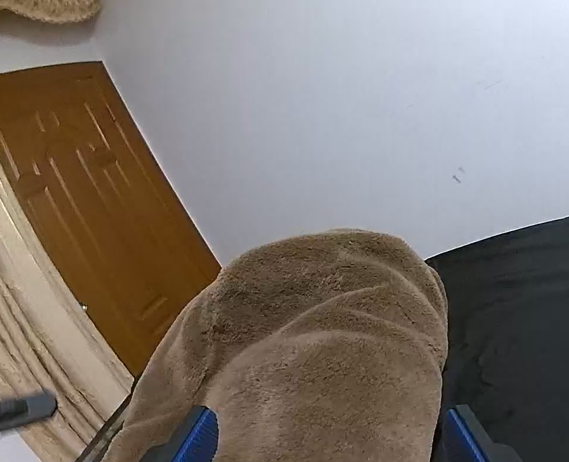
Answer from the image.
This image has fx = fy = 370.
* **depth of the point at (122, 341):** 1.280 m.
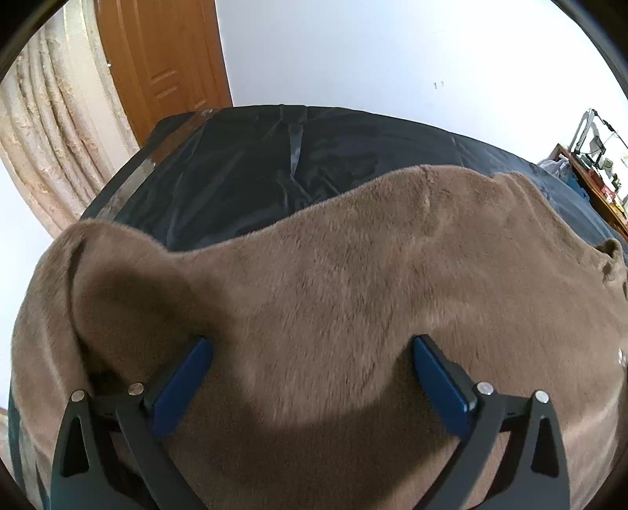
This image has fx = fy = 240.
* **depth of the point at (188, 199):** 0.166 m.
